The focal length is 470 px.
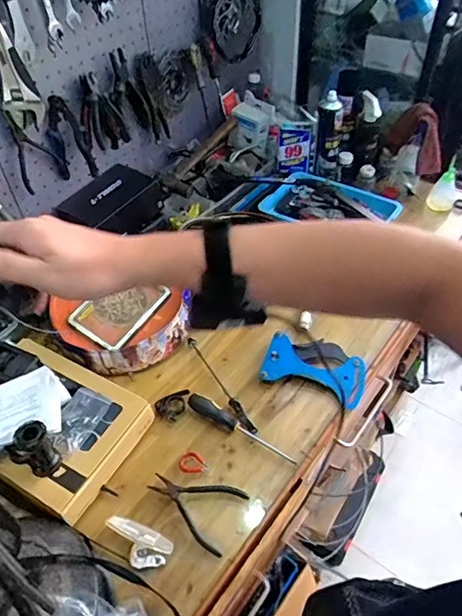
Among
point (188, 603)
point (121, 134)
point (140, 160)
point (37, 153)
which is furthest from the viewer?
point (140, 160)

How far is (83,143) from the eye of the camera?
105.5 centimetres

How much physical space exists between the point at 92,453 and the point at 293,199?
0.861m

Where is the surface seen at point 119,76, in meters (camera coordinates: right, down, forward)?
(-0.253, -0.522, 1.062)

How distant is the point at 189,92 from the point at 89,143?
35.2 centimetres

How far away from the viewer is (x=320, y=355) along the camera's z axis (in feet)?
3.122

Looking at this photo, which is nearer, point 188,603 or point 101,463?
point 188,603

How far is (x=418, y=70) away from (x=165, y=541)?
1.386 meters

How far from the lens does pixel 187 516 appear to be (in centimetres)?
74.4

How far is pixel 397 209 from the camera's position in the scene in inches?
51.20

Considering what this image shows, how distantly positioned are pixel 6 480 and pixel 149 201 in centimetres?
70.7

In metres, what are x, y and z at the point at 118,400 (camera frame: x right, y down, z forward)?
(-0.200, 0.164, 0.835)

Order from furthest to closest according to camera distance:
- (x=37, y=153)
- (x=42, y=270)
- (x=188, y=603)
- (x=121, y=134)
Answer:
(x=121, y=134)
(x=37, y=153)
(x=188, y=603)
(x=42, y=270)

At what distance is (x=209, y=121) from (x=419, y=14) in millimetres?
587

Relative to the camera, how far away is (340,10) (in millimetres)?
1231

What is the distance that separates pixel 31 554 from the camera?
0.672 meters

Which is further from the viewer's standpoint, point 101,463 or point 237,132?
point 237,132

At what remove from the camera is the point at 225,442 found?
0.846 m

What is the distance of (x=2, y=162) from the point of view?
96.5 cm

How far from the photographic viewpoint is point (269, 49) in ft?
4.462

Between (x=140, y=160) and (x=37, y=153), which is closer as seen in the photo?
(x=37, y=153)

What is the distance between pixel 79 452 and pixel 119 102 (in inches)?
30.93

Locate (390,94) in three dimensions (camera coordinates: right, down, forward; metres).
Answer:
(0.518, -0.692, 1.529)
